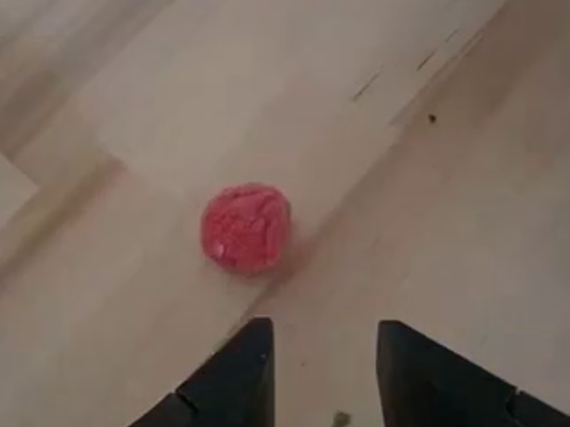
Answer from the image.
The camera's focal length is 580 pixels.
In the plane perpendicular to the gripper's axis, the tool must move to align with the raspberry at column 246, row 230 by 18 millimeters to the left and 3 millimeters up.
